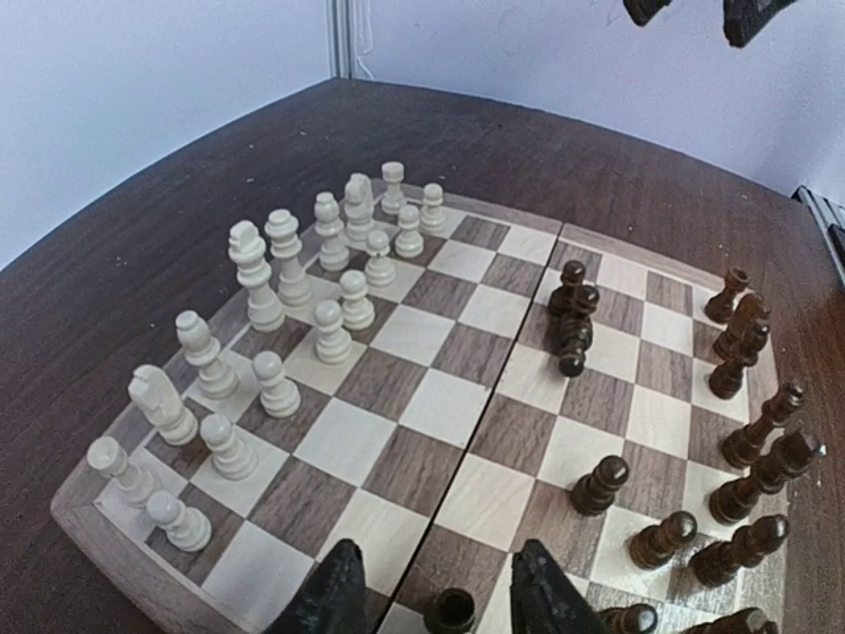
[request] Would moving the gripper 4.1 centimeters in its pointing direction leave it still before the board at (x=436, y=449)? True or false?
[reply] true
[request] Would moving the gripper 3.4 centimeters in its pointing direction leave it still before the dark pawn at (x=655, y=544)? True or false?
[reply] false
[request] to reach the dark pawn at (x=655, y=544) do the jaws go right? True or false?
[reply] true
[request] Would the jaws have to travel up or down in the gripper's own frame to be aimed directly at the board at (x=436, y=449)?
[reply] down
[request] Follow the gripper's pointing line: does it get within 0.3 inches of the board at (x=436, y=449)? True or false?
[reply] false
